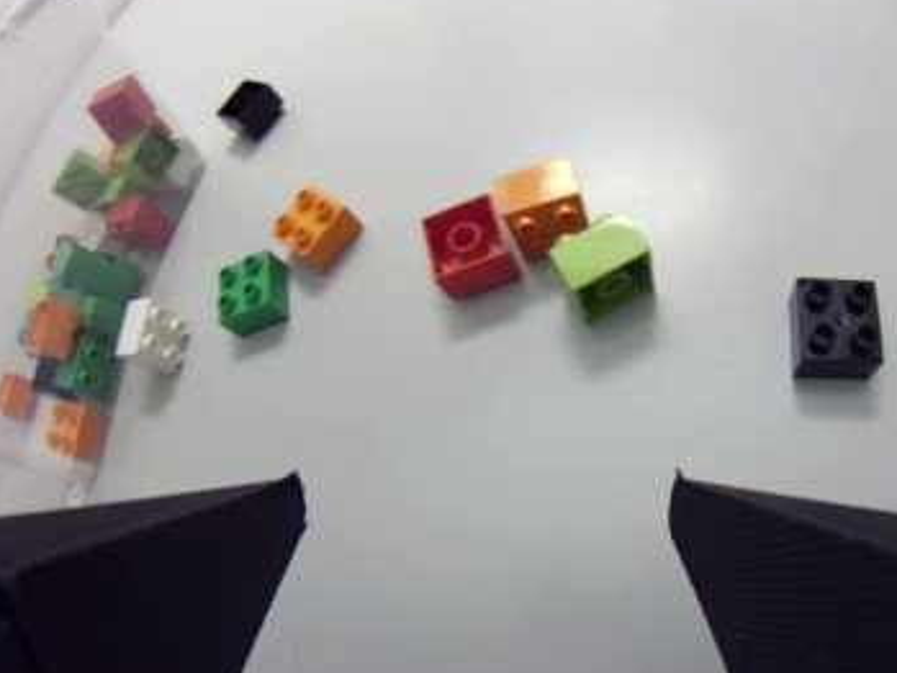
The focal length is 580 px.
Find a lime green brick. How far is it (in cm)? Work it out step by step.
Pixel: (602, 255)
Edge pixels: (567, 285), (647, 243)
Size in the image = sqrt((647 - 567)^2 + (285 - 243)^2) = 90 px
True size ≈ 3.2 cm
Depth = focal length * true size / size in the image = 580 * 3.2 / 90 = 20.6 cm
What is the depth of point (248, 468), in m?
0.248
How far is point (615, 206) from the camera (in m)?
0.239
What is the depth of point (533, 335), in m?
0.229
